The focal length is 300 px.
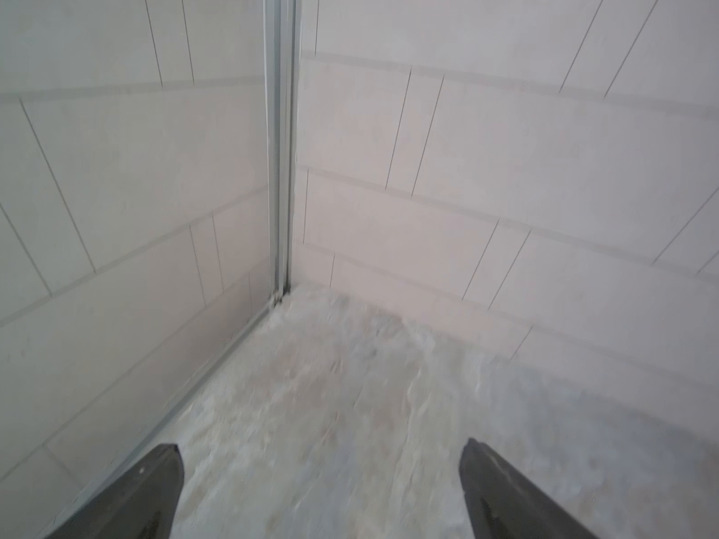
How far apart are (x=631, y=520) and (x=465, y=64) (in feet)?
1.574

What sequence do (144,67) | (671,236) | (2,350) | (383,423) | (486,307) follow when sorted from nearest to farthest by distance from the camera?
(2,350), (144,67), (383,423), (671,236), (486,307)

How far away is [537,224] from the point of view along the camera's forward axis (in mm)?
423

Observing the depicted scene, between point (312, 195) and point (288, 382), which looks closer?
point (288, 382)

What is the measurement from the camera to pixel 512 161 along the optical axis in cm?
40.1

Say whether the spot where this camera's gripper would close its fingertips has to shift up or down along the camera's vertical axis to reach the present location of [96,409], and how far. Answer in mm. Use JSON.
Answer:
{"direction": "down", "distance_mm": 66}

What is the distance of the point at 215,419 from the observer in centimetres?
31.2

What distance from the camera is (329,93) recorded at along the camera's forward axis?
0.420 meters

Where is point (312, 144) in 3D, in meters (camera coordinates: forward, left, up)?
(0.465, 0.075, 0.179)

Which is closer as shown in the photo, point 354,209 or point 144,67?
point 144,67

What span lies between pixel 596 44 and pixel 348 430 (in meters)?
0.443

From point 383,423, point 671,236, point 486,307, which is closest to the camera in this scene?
point 383,423

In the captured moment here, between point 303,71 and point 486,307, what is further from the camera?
point 486,307

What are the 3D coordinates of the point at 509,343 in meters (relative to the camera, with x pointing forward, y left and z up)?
(0.497, -0.229, -0.110)

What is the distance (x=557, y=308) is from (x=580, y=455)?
176 millimetres

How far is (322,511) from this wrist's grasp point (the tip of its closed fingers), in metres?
0.237

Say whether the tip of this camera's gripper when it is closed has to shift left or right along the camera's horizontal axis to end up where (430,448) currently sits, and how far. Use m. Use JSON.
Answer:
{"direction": "right", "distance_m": 0.089}

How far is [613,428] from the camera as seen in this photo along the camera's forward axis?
405 mm

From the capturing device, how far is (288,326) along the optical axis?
43.9cm

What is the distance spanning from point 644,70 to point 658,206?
13.1 cm

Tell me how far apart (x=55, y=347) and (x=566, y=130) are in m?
0.527

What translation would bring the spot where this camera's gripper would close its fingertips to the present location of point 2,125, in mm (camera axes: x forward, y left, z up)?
(59, 193, 133)

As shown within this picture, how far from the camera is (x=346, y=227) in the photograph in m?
0.519

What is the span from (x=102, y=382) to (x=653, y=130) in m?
0.581

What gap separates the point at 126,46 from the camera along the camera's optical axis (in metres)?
0.203

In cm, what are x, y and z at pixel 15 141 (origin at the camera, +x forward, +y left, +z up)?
(15.7, 20.5, 7.2)

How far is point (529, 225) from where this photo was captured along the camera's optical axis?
0.427m
